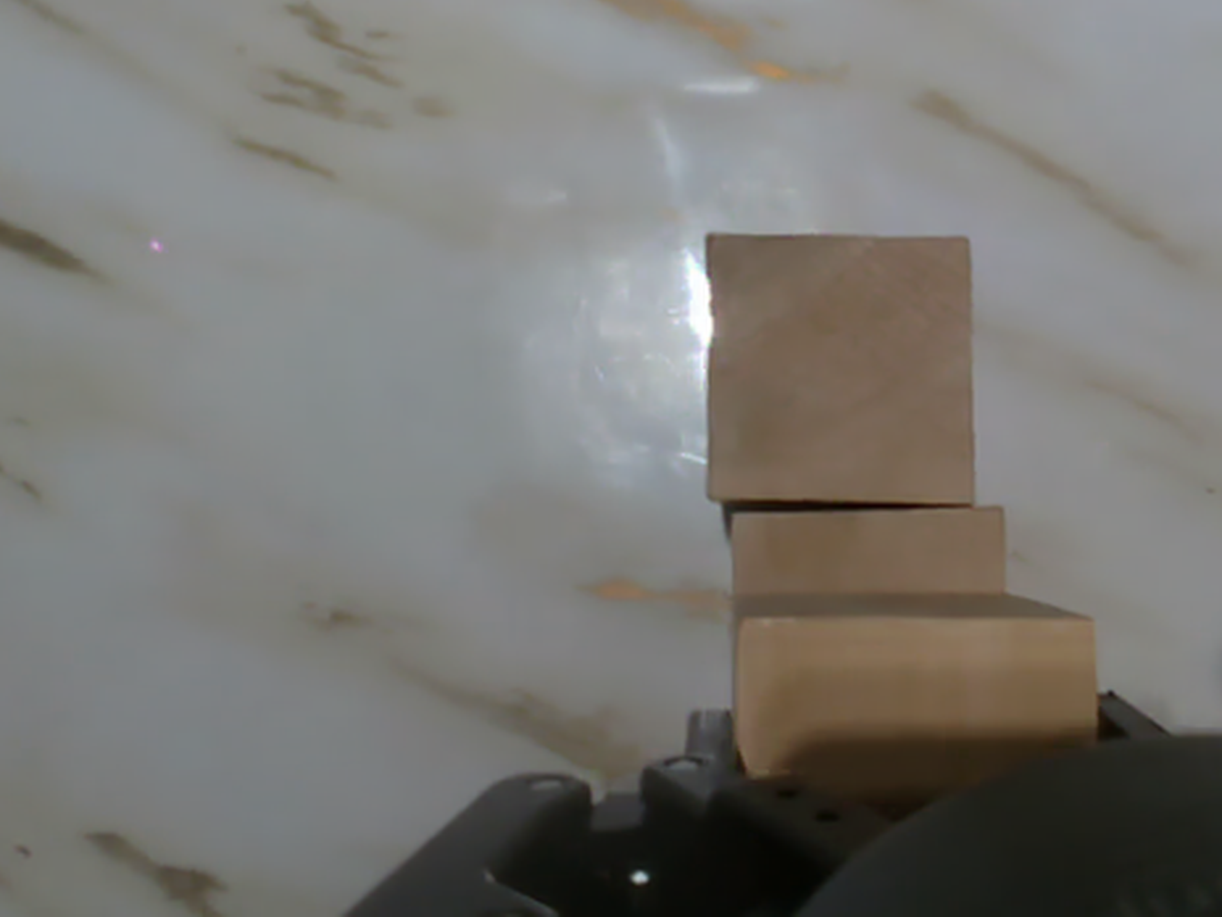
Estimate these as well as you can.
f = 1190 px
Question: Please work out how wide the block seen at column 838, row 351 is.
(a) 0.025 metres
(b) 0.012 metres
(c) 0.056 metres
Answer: (c)

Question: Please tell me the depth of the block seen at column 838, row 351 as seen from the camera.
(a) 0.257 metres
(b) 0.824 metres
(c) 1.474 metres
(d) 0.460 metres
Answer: (a)

